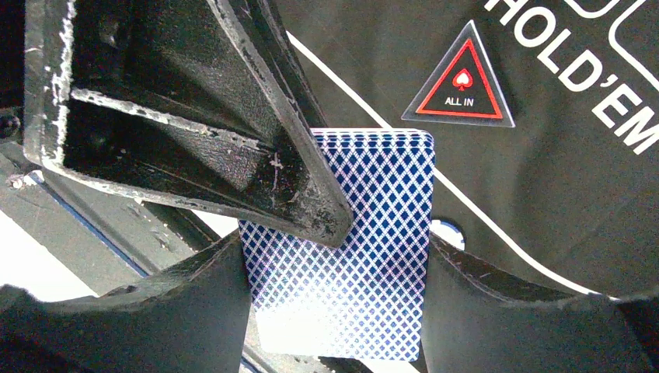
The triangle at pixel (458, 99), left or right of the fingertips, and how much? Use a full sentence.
Seen from the wrist camera, the triangle at pixel (458, 99) is offset from the fingertips by 3.2 inches to the right.
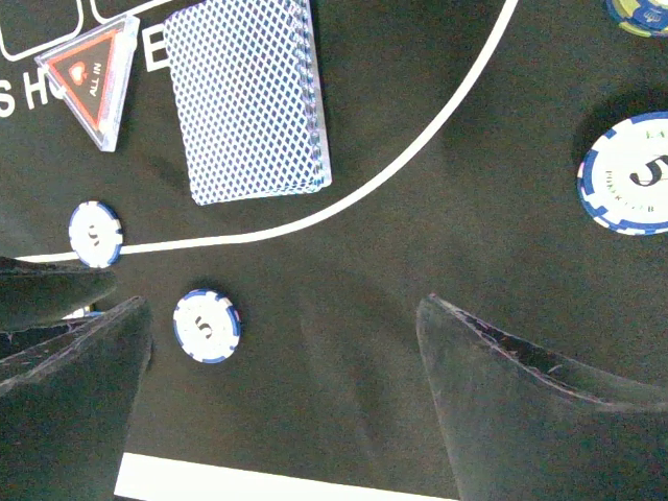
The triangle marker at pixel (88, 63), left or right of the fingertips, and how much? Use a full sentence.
Seen from the wrist camera, the triangle marker at pixel (88, 63) is offset from the fingertips by 4.2 inches to the left.
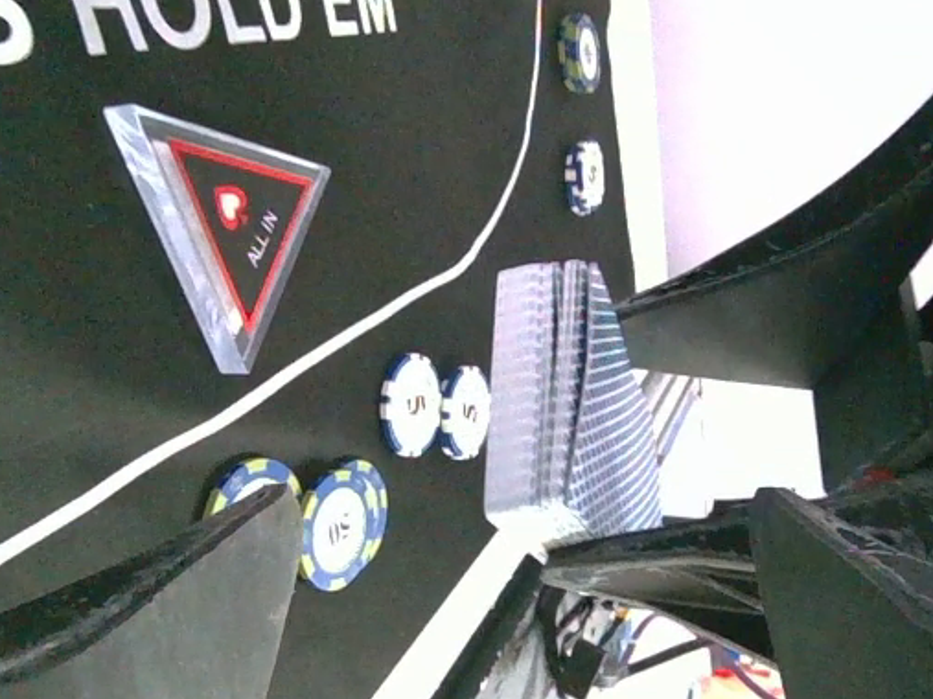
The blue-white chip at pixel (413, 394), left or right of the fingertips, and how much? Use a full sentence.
Seen from the wrist camera, the blue-white chip at pixel (413, 394) is offset from the fingertips by 1.7 inches to the left.
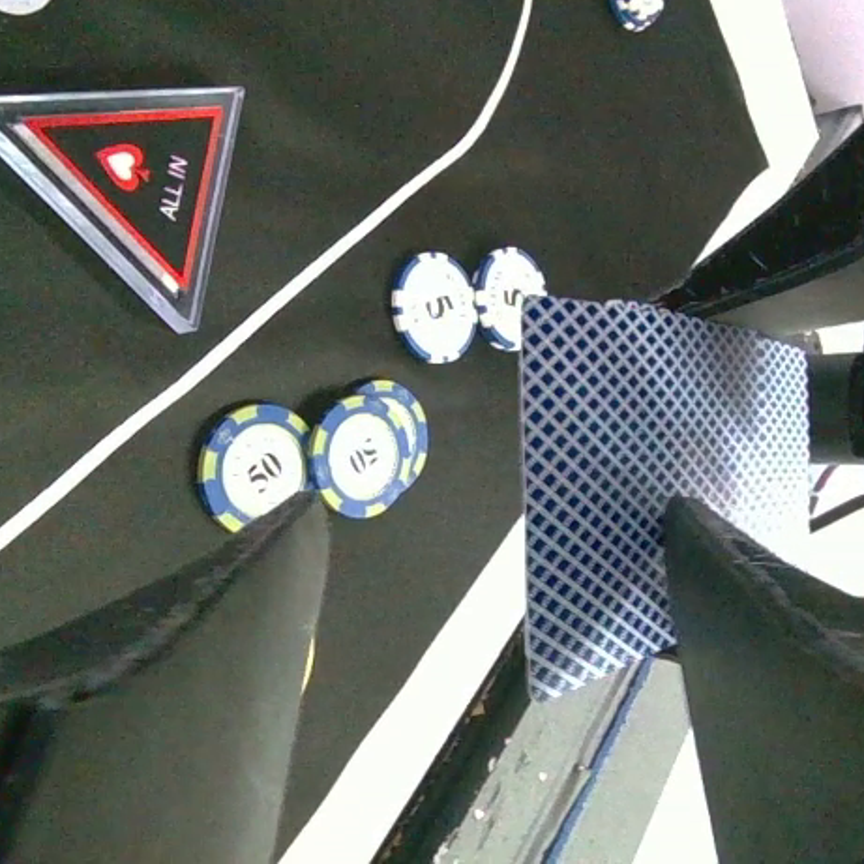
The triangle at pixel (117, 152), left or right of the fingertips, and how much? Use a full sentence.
Seen from the wrist camera, the triangle at pixel (117, 152) is offset from the fingertips by 3.7 inches to the left.
